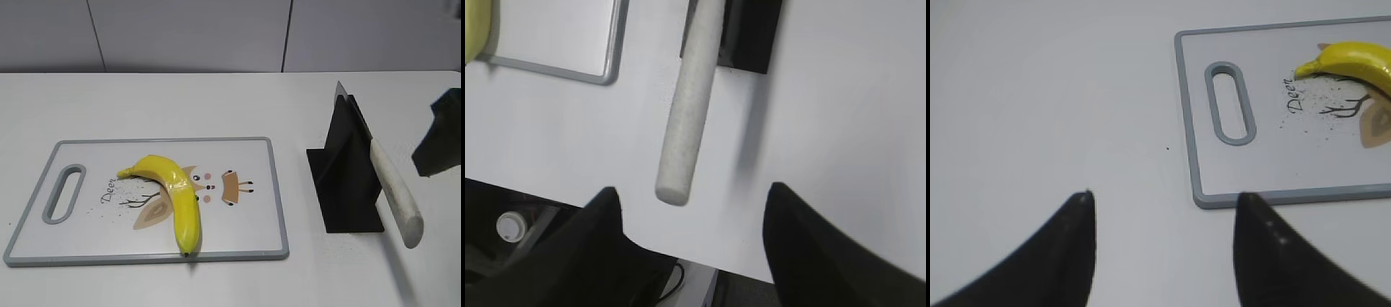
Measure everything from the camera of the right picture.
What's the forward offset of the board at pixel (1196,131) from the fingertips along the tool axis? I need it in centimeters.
28.7 centimeters
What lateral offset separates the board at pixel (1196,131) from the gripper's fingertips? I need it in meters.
0.034 meters right
